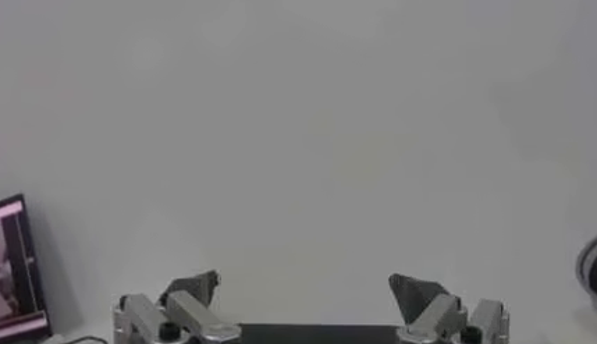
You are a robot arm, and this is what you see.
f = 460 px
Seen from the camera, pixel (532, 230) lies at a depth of 63 cm.
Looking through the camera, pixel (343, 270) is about 69 cm away.
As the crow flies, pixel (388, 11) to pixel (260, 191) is 32 cm.
